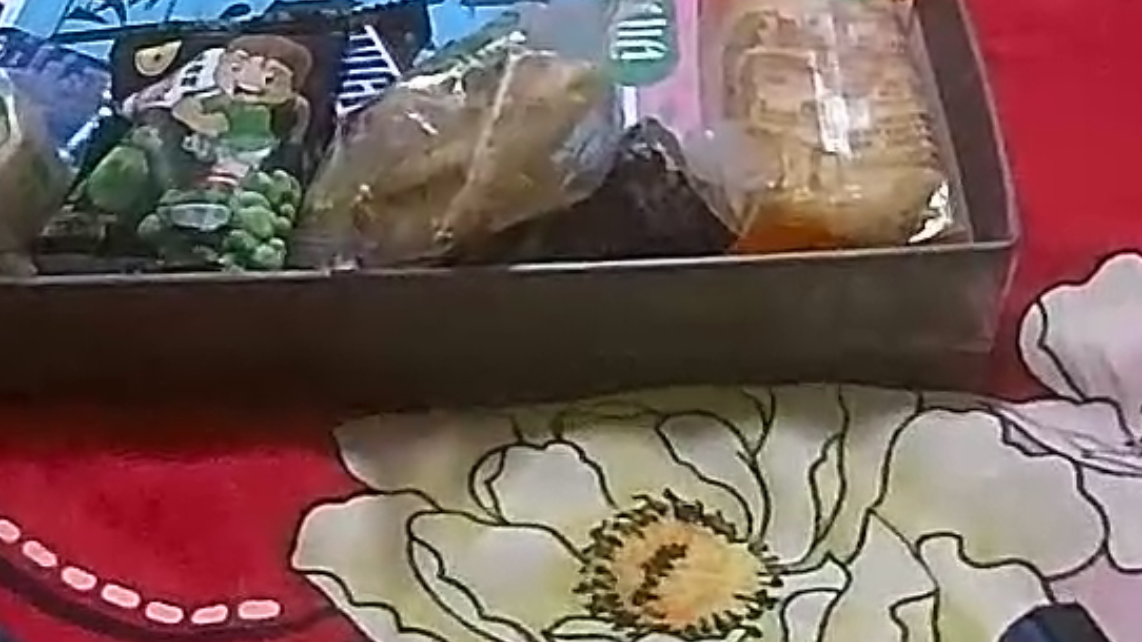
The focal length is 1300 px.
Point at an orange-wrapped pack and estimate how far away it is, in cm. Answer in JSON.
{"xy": [810, 38], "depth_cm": 25.4}
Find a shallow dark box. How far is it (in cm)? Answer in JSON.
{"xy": [529, 333], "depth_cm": 22.2}
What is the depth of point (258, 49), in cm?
25.3
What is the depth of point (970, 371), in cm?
22.7
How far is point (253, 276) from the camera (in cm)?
21.7
